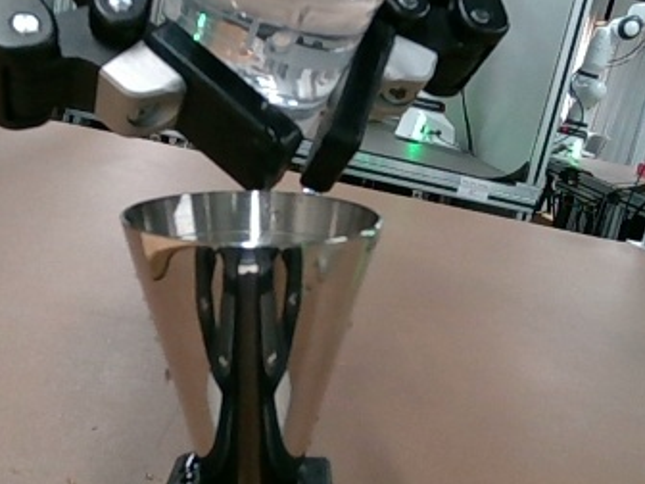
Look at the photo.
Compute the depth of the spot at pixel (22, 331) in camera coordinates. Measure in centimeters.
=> 42.2 cm.
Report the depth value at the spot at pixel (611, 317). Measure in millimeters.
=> Roughly 771 mm.
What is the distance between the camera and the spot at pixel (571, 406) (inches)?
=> I'd estimate 19.9 in.
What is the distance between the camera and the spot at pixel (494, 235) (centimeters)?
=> That's 110.2 cm.
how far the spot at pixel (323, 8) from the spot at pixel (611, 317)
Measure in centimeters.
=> Straight line: 66.9 cm.
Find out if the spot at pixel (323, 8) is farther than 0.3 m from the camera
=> no
